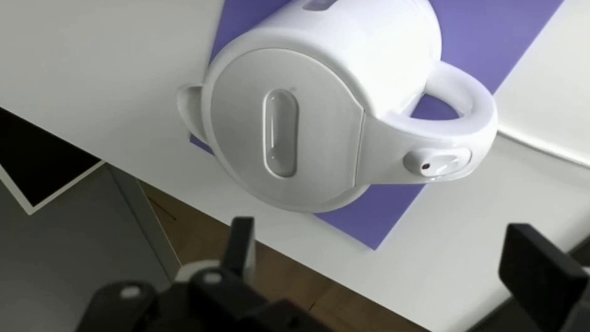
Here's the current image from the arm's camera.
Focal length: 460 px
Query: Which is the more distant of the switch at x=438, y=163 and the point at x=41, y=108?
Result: point at x=41, y=108
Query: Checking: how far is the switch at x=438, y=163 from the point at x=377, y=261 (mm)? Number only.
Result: 311
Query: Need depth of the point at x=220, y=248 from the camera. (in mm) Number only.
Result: 1877
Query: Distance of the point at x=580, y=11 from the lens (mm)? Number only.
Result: 351
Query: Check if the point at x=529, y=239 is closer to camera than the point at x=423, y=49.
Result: yes
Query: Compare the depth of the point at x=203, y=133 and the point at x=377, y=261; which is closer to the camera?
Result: point at x=203, y=133
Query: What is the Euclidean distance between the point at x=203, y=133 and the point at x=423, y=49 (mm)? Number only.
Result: 172
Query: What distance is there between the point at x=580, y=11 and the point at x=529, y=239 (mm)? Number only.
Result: 285
